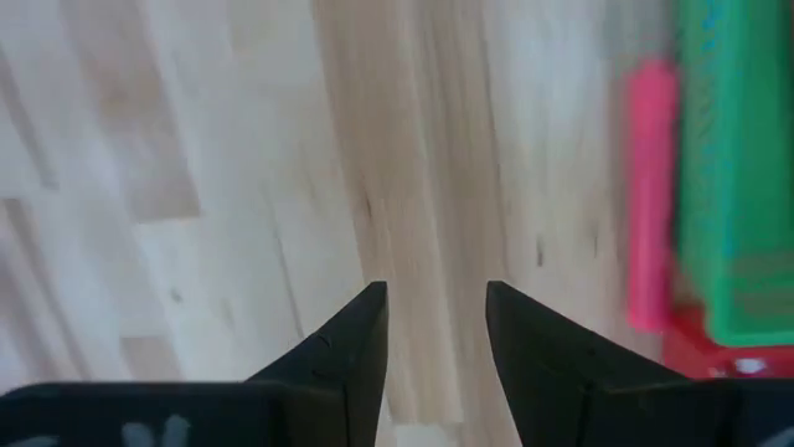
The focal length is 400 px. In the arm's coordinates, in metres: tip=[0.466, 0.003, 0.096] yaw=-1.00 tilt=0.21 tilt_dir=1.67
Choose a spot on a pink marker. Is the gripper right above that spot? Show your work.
Pink marker: at (646, 198)
Spot straight below the gripper: (457, 211)
Error right in the image ≈ 0.083 m
Error up in the image ≈ 0.012 m
Image right, in the arm's axes = (cos(yaw), sin(yaw)) = (cos(-1.00), sin(-1.00)) = (0.540, -0.841)
Image up, in the arm's axes = (-sin(yaw), cos(yaw)) = (0.841, 0.540)
Move = error right × image right + error up × image up = 0.083 × (0.540, -0.841) + 0.012 × (0.841, 0.540) = (0.055, -0.063) m
Target = tip + move = (0.466, 0.003) + (0.055, -0.063) = (0.521, -0.060) m
Length of the move = √(0.055² + (-0.063)²) = 0.084 m
Lined up (within 0.02 m)? 0.084 ≥ 0.02, so no
